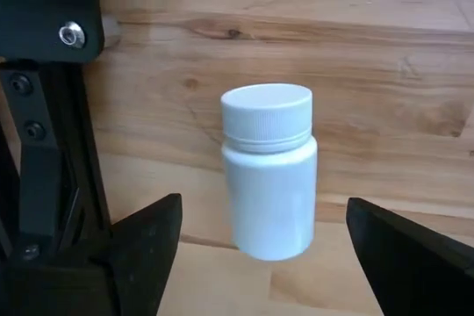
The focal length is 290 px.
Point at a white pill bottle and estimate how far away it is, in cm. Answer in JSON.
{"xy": [269, 146], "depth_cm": 10.7}
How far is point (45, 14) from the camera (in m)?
0.102
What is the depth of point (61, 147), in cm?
13.4
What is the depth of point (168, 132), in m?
0.149
